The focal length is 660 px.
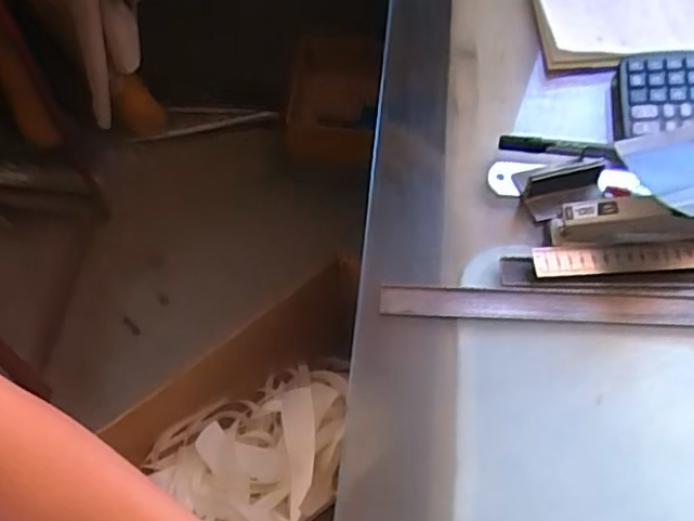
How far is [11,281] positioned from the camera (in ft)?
5.26

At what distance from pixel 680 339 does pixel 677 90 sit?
287 millimetres

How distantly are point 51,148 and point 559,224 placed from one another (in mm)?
1392

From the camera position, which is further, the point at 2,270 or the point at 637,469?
the point at 2,270

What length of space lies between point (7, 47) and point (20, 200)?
441mm

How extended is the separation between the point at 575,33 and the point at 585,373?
1.355 ft

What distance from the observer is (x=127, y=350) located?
1.43m

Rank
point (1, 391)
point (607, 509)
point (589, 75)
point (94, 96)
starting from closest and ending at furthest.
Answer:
1. point (1, 391)
2. point (607, 509)
3. point (589, 75)
4. point (94, 96)

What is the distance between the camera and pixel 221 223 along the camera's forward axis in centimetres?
173.9

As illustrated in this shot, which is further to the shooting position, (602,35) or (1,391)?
(602,35)

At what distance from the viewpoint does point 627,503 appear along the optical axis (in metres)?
0.49

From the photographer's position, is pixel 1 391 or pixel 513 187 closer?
pixel 1 391

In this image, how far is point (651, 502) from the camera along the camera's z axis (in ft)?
1.61

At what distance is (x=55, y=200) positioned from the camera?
1.62 m

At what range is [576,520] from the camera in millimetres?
484

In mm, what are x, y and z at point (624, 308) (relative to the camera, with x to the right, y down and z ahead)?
(230, 44, 579)

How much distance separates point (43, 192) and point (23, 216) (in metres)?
0.09

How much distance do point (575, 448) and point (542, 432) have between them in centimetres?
2.6

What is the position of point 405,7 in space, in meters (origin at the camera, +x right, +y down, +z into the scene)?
(0.068, -0.315, 0.897)

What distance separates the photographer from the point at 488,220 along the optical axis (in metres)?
0.66

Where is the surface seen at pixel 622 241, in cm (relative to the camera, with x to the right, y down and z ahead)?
(23.2, -1.2, 59.6)

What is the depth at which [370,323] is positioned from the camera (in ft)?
1.88

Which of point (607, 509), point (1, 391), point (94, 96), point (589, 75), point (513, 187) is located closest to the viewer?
point (1, 391)
